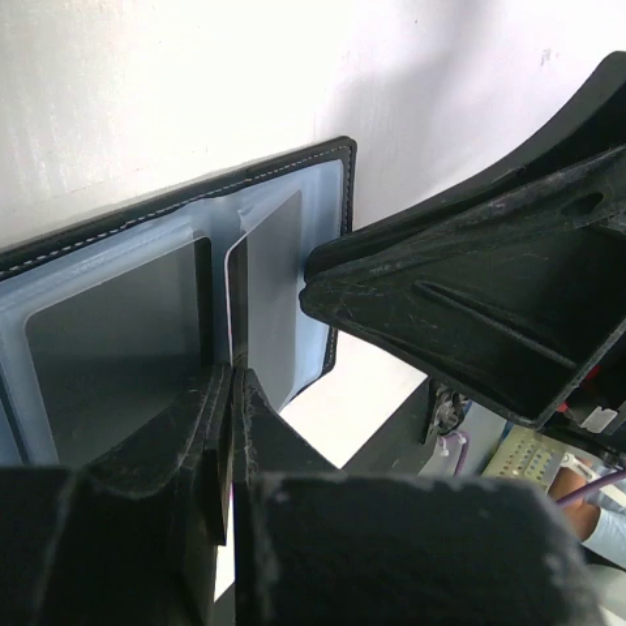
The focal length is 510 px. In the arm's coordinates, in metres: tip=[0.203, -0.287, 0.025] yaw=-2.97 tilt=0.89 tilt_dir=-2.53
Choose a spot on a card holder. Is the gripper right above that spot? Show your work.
Card holder: pixel (38, 352)
Spot straight below the gripper: (190, 349)
Offset right in the picture ≈ -0.051 m
Offset up in the picture ≈ 0.030 m
Picture right, in the arm's axes = (cos(yaw), sin(yaw)) = (cos(-2.97), sin(-2.97)) = (-0.985, -0.171)
Picture up, in the arm's axes = (-sin(yaw), cos(yaw)) = (0.171, -0.985)
Move = offset right * picture right + offset up * picture up = -0.051 * (-0.985, -0.171) + 0.030 * (0.171, -0.985) = (0.055, -0.021) m
Target = tip + move = (0.203, -0.287) + (0.055, -0.021) = (0.258, -0.308) m
Distance to move = sqrt(0.055^2 + (-0.021)^2) = 0.059 m
Lined up (within 0.02 m)? 0.059 >= 0.02, so no
